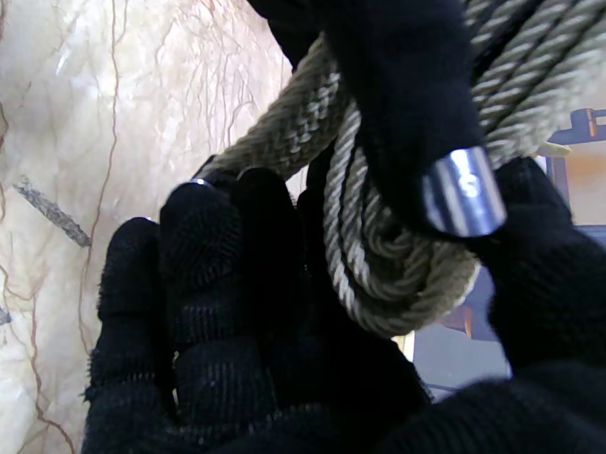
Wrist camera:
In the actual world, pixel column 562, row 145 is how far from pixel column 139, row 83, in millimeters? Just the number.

428

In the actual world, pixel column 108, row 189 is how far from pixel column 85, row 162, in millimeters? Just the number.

22

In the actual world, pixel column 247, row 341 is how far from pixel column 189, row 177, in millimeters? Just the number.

236

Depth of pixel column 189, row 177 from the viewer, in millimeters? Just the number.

295

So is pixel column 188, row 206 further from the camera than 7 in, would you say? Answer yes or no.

no

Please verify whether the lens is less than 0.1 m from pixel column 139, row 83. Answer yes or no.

no

